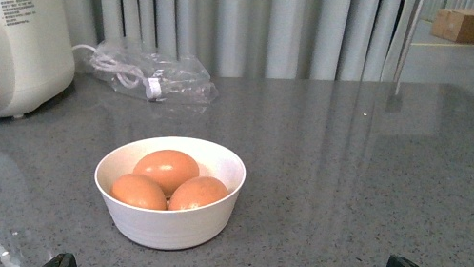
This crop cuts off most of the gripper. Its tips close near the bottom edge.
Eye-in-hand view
Measure the sideways offset of the white bowl at (183,229) from the jaws. Answer in a sentence. Answer: Compared with the fingertips, the white bowl at (183,229) sits off to the side by 0.6 inches to the left.
What's the remaining forward stroke to the brown egg at (199,191)? Answer in a sentence. Answer: Moving straight along its axis, the tool tip reaches the level of the brown egg at (199,191) after 6.5 inches.
How much further along its pointing direction must the tool tip go to reach the level of the white bowl at (183,229)? Answer in a sentence. Answer: Counting only the direction the gripper points, the white bowl at (183,229) is ahead of the jaw tips by 5.6 inches.
